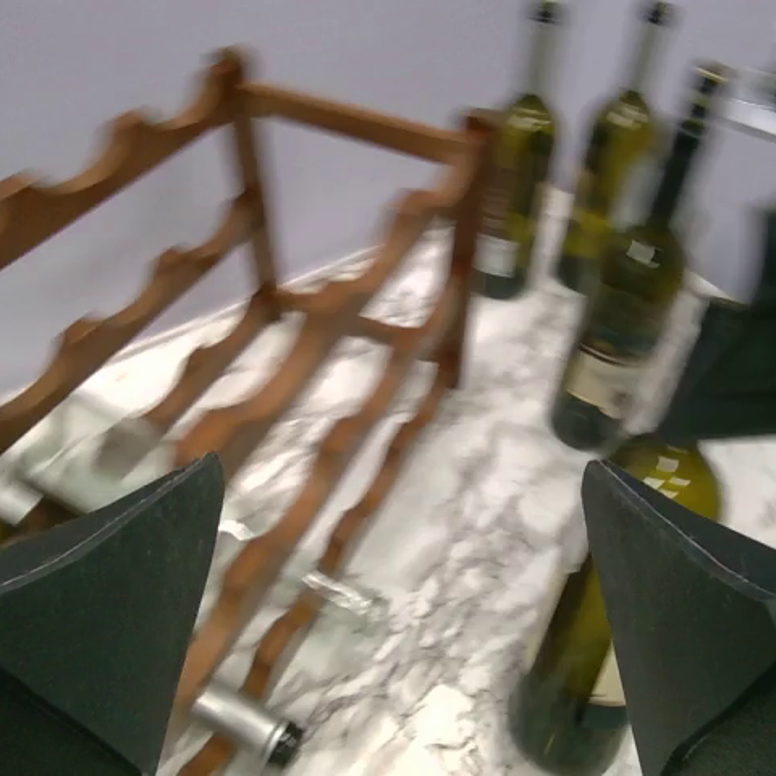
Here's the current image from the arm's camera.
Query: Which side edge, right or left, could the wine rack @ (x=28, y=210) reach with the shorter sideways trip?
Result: left
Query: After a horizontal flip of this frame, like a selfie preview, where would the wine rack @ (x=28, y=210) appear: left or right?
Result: right
